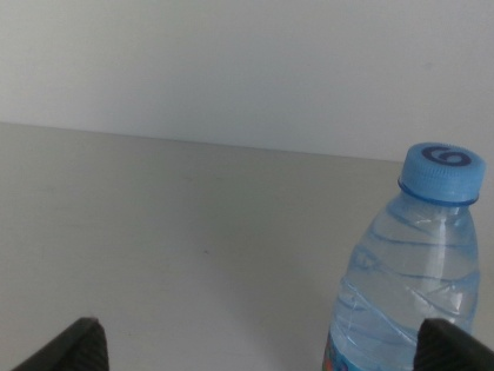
Relative to where the gripper currently aims, the blue cap at (x=441, y=178) lies 7 cm right and 1 cm up.
The fingertips would come level with the blue cap at (x=441, y=178) after a forward move of 10 cm.
